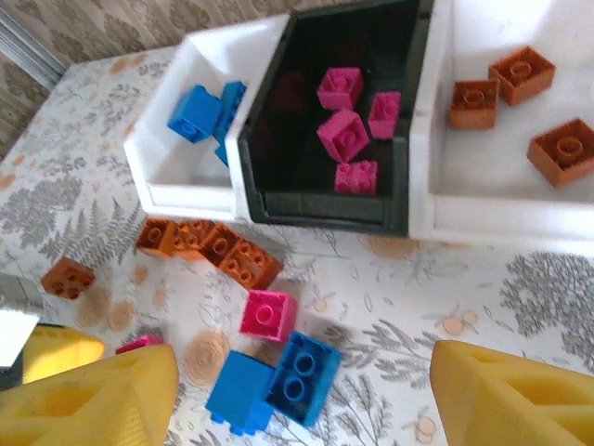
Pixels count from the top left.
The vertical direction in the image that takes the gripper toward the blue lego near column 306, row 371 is down.
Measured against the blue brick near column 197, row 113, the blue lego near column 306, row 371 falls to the right in the image.
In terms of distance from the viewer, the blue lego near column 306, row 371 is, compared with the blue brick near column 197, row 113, closer.
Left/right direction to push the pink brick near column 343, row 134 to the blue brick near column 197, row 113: left.
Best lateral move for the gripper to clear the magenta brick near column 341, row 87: left.
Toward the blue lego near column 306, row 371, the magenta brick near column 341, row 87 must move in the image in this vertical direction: down.
